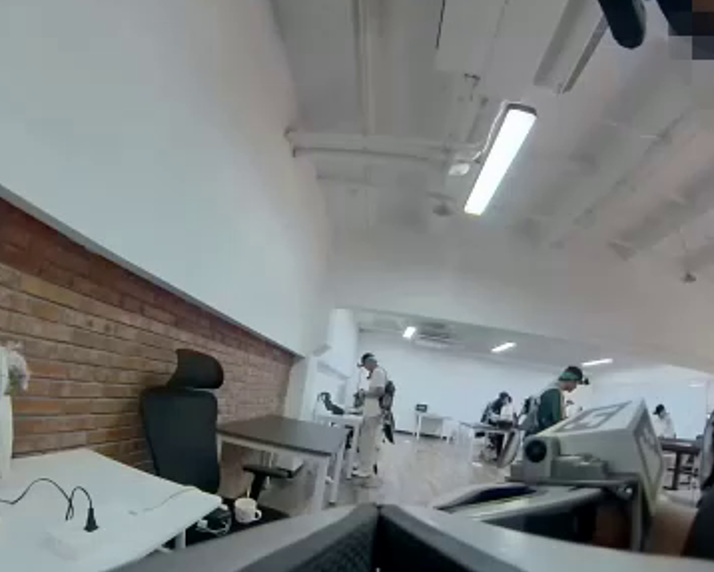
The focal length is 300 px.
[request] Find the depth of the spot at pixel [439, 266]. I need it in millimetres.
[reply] The depth is 3586 millimetres.
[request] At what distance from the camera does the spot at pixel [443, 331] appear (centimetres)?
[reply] About 504.2 centimetres.
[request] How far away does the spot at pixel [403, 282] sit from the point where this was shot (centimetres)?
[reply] About 357.5 centimetres from the camera.
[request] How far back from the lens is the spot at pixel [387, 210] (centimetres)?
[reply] Approximately 344.7 centimetres.
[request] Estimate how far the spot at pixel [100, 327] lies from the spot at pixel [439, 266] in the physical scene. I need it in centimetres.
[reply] Looks like 330.5 centimetres.
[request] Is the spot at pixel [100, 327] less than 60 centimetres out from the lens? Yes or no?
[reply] No.
